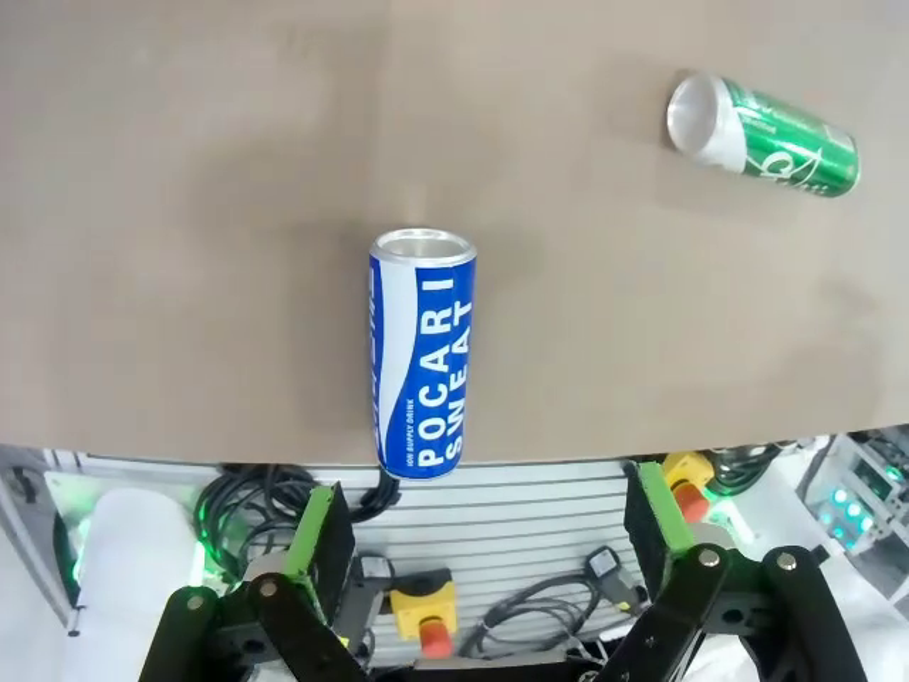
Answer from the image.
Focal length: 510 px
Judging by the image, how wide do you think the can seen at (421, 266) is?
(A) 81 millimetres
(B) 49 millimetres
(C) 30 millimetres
B
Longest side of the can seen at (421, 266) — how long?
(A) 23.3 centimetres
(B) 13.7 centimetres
B
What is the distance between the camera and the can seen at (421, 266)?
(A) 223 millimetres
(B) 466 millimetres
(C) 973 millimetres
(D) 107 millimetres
A
